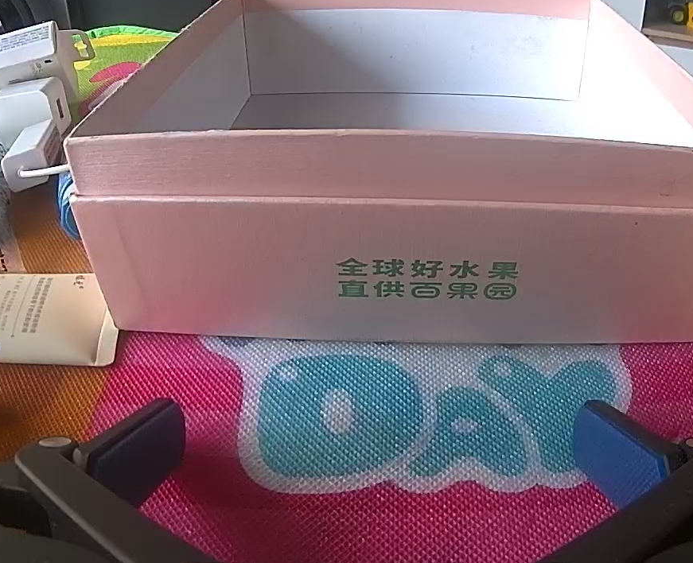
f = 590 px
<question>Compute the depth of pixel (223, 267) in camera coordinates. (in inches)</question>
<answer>Roughly 6.5 in from the viewpoint.</answer>
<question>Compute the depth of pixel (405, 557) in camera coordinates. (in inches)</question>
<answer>Roughly 5.0 in from the viewpoint.</answer>
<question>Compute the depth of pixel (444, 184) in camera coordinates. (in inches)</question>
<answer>Roughly 5.6 in from the viewpoint.</answer>
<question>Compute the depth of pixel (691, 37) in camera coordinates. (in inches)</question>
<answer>Roughly 57.0 in from the viewpoint.</answer>
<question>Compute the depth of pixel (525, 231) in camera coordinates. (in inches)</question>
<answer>Roughly 5.8 in from the viewpoint.</answer>
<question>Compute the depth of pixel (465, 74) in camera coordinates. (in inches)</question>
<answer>Roughly 12.2 in from the viewpoint.</answer>
